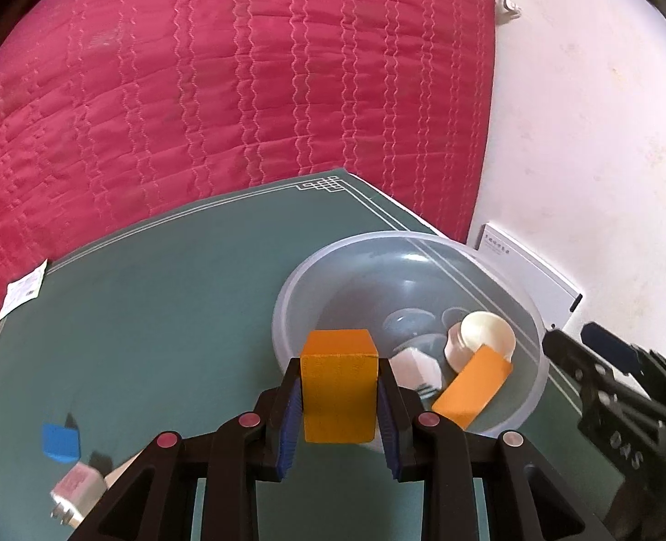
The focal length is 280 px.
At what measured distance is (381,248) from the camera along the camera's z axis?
0.937 ft

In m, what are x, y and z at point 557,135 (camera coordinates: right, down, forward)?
(0.580, -0.373, 0.500)

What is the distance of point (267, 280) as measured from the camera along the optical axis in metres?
0.289

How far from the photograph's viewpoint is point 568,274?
59.9 cm

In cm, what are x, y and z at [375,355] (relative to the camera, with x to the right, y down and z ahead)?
(1.6, 3.2, 10.1)

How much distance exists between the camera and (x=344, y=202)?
0.429 m

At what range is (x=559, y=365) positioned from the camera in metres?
0.116

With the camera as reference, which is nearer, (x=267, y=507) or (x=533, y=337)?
(x=267, y=507)

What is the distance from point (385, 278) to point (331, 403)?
191 mm

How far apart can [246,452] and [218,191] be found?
0.496 meters

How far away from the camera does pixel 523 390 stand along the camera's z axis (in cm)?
15.4

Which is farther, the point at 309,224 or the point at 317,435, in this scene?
the point at 309,224

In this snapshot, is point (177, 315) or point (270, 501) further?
point (177, 315)

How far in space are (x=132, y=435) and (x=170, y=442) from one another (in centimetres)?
16.3

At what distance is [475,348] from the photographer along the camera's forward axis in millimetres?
188

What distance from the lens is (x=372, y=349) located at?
0.107 m

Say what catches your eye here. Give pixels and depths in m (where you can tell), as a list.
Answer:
- green mat (157, 314): 0.252 m
- orange wooden block (340, 385): 0.103 m
- clear plastic bowl (290, 291)
- white plug adapter (416, 367): 0.175 m
- red quilt (203, 85): 0.361 m
- pink-and-white plug (76, 490)

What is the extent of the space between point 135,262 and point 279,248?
211 millimetres
